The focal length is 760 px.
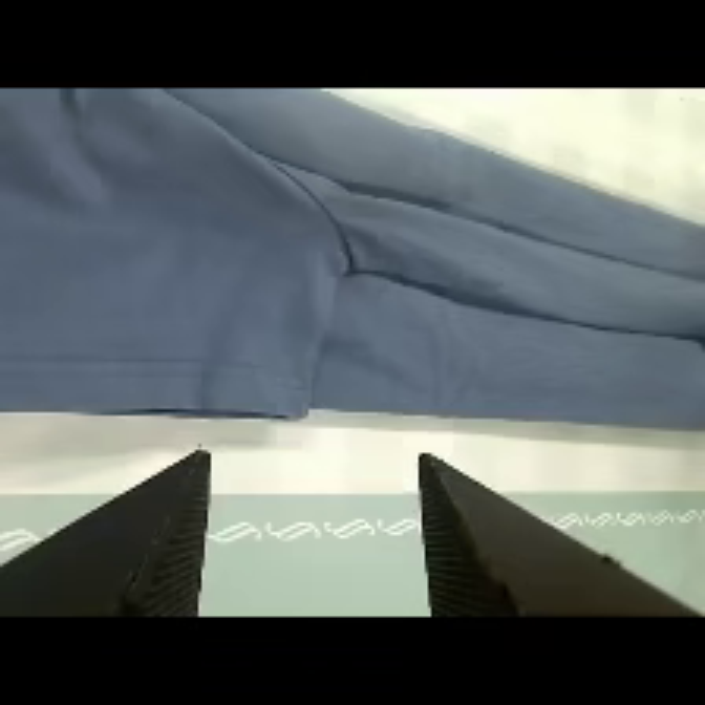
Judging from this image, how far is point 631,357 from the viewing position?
545 mm

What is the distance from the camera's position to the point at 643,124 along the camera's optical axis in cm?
57.4

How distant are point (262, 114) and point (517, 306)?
0.204 metres

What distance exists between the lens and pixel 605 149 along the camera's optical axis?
54.7 centimetres

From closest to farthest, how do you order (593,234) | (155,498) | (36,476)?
(155,498) < (36,476) < (593,234)

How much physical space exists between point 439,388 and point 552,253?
0.455 ft

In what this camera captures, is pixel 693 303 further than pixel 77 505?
Yes

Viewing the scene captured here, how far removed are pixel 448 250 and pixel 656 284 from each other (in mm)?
207

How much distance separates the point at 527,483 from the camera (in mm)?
479

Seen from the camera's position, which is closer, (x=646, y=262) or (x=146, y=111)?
(x=146, y=111)

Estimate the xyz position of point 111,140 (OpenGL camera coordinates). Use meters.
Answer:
(-0.099, 0.103, -0.345)

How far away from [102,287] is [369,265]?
0.151 meters

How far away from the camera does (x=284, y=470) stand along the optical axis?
1.258 feet

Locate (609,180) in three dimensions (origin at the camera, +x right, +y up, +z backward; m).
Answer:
(0.203, 0.133, -0.546)

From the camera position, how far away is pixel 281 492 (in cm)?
38.1

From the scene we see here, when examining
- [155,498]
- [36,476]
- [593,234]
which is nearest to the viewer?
[155,498]

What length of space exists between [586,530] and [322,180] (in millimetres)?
292

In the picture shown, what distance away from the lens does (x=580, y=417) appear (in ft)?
1.677

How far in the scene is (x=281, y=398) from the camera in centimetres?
38.5

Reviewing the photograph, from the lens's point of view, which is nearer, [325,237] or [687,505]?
[325,237]

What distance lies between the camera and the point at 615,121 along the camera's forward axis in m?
0.555

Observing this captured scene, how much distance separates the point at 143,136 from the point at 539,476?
0.314 metres

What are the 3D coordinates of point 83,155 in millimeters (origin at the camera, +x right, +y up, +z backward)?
(-110, 94, -338)
